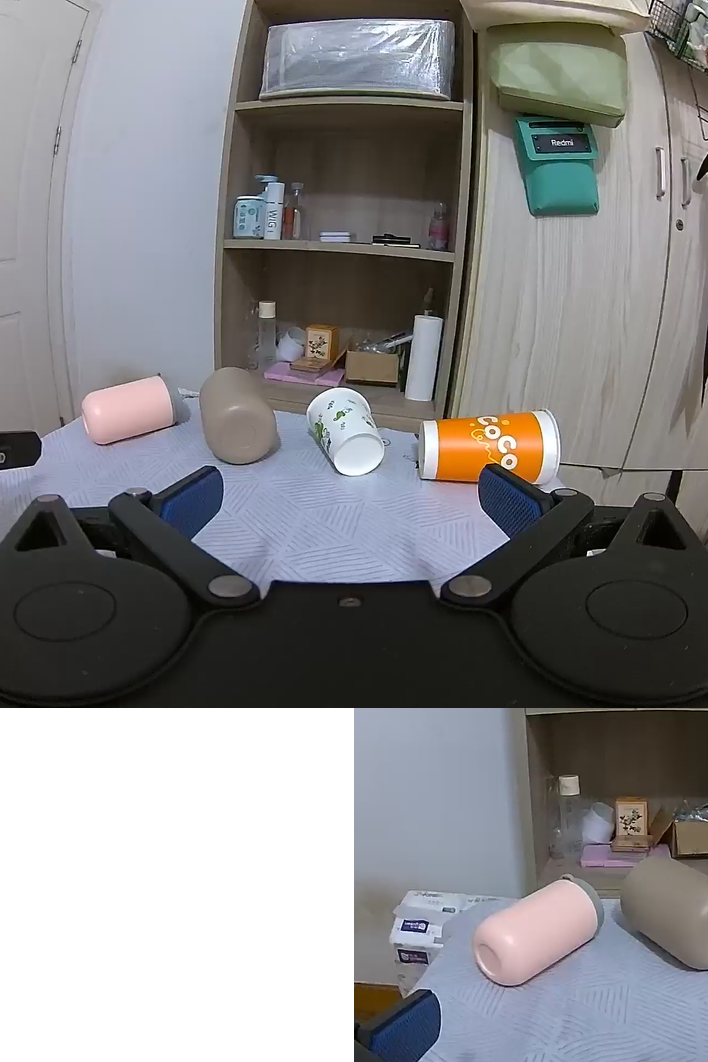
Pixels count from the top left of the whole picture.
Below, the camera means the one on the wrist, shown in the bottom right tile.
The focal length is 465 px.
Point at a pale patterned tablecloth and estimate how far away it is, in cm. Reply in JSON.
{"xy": [609, 1049], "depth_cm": 30.3}
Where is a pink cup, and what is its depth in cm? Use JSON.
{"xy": [537, 931], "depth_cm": 38.0}
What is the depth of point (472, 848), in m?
1.235
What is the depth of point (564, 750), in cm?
103.1
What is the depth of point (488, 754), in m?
1.136
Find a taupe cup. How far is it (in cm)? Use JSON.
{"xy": [684, 914], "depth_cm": 37.1}
